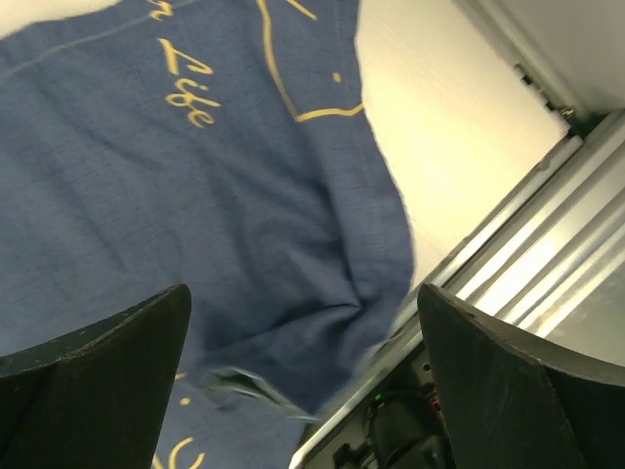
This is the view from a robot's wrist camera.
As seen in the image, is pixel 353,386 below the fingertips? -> Yes.
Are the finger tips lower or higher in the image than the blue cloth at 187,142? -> In the image, the finger tips appear lower than the blue cloth at 187,142.
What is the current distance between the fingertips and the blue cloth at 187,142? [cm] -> Estimated at 17.6 cm.
